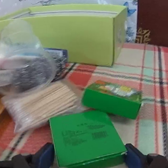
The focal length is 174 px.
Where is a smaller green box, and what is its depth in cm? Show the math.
Location: (112, 99)
Opposite edges: (84, 91), (140, 105)
Size in pixels = √((140 - 84)² + (105 - 91)²) = 58 px
Real size ≈ 5.9 cm
Distance = focal length × real size / size in pixels = 174 × 5.9 / 58 = 17.7 cm
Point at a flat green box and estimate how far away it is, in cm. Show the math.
Location: (86, 137)
Opposite edges: (53, 147), (118, 134)
Size in pixels = √((118 - 53)² + (147 - 134)²) = 66 px
Real size ≈ 5.2 cm
Distance = focal length × real size / size in pixels = 174 × 5.2 / 66 = 13.7 cm
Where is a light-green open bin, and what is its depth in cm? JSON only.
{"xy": [64, 39], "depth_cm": 27.5}
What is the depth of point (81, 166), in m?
0.12
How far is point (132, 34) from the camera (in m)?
0.40
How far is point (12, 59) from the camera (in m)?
0.16
